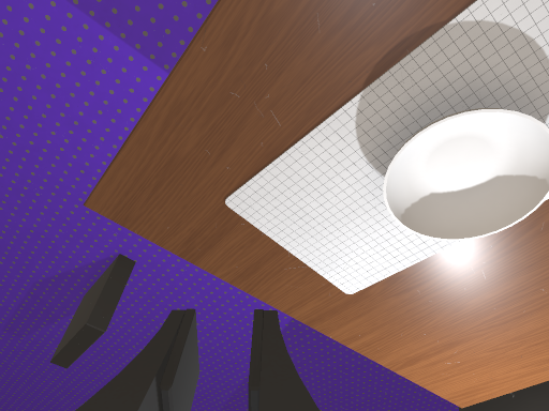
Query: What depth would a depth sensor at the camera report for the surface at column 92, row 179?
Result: 151.4cm
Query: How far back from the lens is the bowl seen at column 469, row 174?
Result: 44.3cm
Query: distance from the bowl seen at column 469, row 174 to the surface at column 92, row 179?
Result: 138.2cm
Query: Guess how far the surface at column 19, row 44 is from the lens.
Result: 119.5cm
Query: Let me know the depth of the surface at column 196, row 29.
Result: 112.6cm
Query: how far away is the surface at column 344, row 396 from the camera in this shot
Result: 250.5cm
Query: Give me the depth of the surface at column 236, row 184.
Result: 48.5cm
